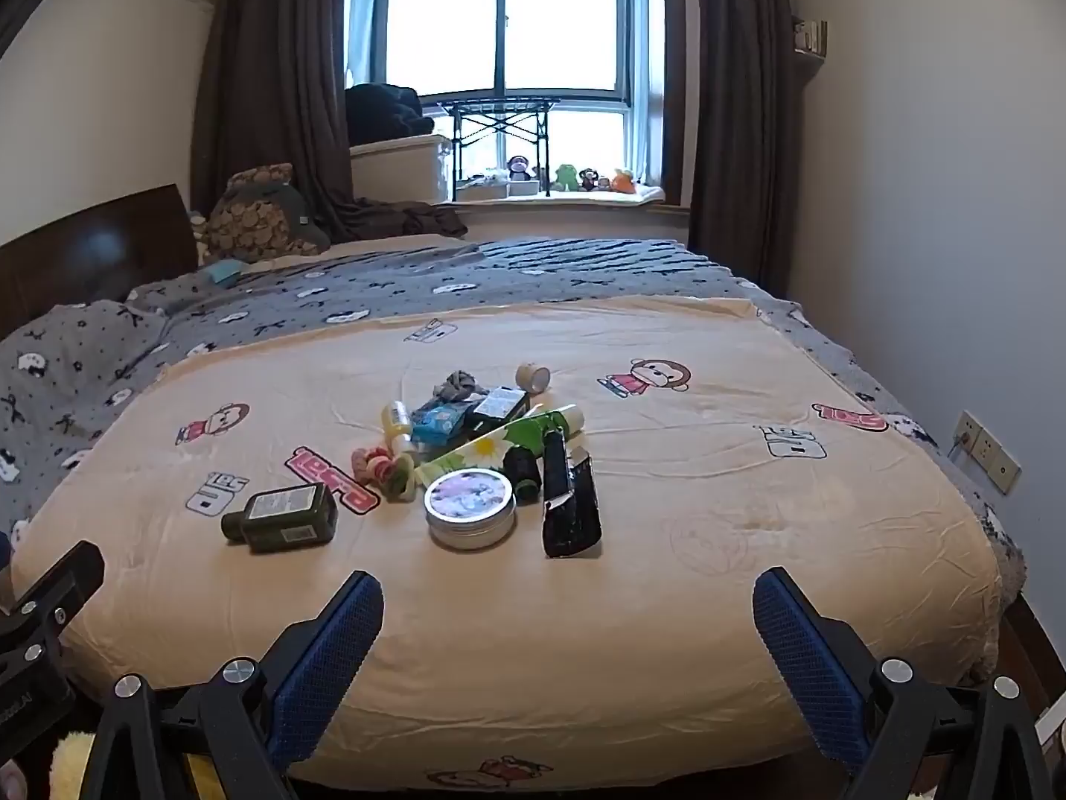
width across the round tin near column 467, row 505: 65 mm
